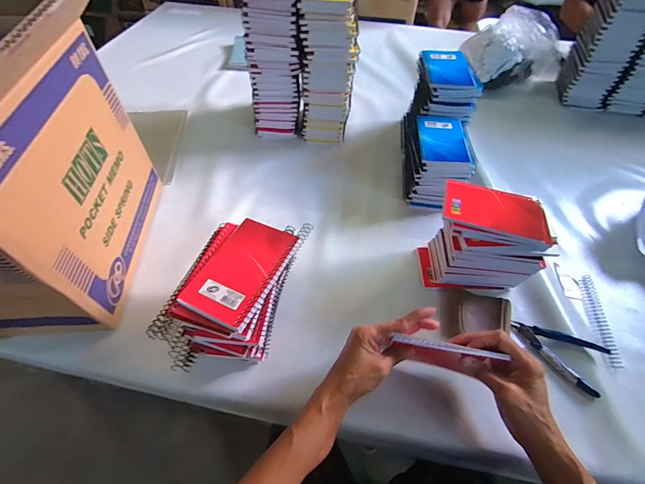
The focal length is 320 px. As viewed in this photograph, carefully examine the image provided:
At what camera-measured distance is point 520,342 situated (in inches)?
18.55

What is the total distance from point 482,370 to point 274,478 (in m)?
0.25

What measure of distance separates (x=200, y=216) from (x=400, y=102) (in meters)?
0.59

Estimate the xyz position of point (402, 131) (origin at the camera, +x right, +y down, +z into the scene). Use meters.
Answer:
(0.194, -0.267, 0.776)

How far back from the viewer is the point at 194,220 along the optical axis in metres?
0.59

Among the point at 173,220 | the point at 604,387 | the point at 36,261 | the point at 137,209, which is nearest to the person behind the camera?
the point at 36,261

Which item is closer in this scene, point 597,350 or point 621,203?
point 597,350

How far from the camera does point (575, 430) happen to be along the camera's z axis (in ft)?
1.35

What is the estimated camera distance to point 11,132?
11.91 inches

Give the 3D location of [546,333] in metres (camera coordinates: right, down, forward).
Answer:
(0.331, 0.135, 0.473)

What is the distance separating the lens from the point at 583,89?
32.66 inches

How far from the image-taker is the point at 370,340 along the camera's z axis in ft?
1.22

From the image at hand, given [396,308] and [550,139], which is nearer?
[396,308]

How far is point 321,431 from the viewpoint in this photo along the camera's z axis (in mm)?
342

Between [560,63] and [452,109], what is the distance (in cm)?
64.0

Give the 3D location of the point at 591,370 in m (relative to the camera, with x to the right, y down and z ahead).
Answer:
(0.375, 0.179, 0.445)

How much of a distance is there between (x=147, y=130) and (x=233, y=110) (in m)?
0.20

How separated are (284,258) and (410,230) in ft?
1.03

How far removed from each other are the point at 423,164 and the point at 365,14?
928mm

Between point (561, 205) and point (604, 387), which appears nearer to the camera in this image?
point (604, 387)

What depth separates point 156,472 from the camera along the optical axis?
1.06 meters

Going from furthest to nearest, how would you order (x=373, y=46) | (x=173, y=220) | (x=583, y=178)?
(x=373, y=46) > (x=583, y=178) > (x=173, y=220)

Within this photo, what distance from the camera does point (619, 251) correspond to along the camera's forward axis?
1.848 feet
